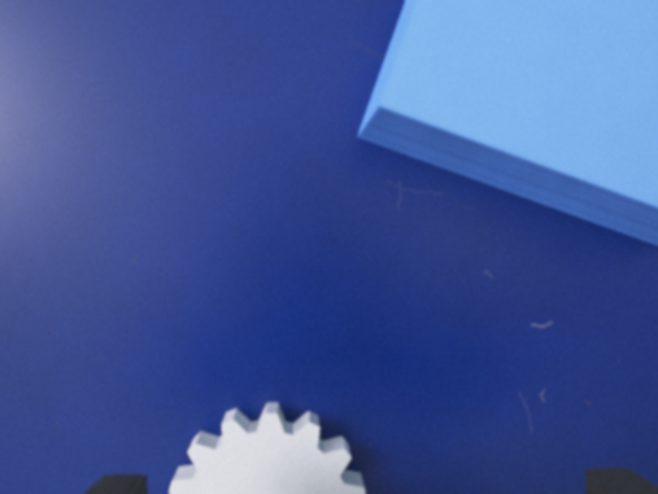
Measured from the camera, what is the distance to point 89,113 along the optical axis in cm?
14.2

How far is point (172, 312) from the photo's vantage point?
0.475 feet

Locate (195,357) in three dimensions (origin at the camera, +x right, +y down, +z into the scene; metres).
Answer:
(-0.035, 0.029, 0.146)

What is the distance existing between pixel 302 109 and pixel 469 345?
2.94 inches

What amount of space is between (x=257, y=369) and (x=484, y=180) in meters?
0.075

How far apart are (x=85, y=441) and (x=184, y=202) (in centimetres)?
6.7

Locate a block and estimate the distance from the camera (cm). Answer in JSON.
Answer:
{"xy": [580, 109], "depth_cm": 10.9}

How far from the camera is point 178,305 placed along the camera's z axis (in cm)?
14.5

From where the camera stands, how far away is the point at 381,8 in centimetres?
14.5

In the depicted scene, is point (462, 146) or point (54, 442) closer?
point (462, 146)

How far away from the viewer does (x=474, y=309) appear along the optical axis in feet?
0.489

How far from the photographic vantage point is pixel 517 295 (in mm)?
150

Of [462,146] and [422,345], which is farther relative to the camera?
[422,345]

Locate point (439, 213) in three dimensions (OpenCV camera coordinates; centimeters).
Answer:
(2.8, -0.9, 14.8)

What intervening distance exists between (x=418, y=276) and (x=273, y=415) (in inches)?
2.00

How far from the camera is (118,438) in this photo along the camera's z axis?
0.146m

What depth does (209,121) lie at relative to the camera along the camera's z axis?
0.143 meters
